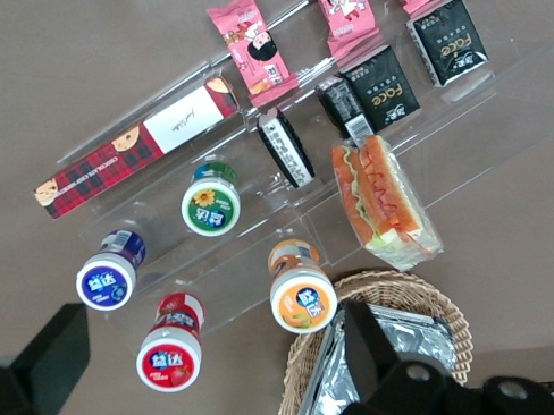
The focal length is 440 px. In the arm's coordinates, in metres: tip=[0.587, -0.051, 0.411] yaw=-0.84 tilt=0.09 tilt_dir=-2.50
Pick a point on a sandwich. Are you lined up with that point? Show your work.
Sandwich: pixel (383, 204)
Going straight down, the gripper lands at: (243, 133)
Error right in the image: about 0.116 m
Error up in the image: about -0.030 m
Image right, in the arm's axes = (cos(yaw), sin(yaw)) = (cos(-0.84), sin(-0.84)) = (0.667, -0.745)
Image up, in the arm's axes = (-sin(yaw), cos(yaw)) = (0.745, 0.667)
Move = error right * image right + error up * image up = 0.116 * (0.667, -0.745) + (-0.030) * (0.745, 0.667) = (0.055, -0.106) m
New position = tip + move = (0.587, -0.051) + (0.055, -0.106) = (0.642, -0.157) m
Length of the move = sqrt(0.055^2 + (-0.106)^2) = 0.119 m
Lined up (within 0.02 m)? 0.119 >= 0.02, so no
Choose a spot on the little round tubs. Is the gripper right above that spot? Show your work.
Little round tubs: pixel (211, 204)
Going straight down, the gripper lands at: (243, 133)
Error right in the image: about -0.028 m
Error up in the image: about -0.048 m
Image right, in the arm's axes = (cos(yaw), sin(yaw)) = (cos(-0.84), sin(-0.84)) = (0.667, -0.745)
Image up, in the arm's axes = (-sin(yaw), cos(yaw)) = (0.745, 0.667)
Move = error right * image right + error up * image up = -0.028 * (0.667, -0.745) + (-0.048) * (0.745, 0.667) = (-0.054, -0.011) m
New position = tip + move = (0.587, -0.051) + (-0.054, -0.011) = (0.533, -0.062) m
Length of the move = sqrt((-0.054)^2 + (-0.011)^2) = 0.055 m
Lined up (within 0.02 m)? 0.055 >= 0.02, so no
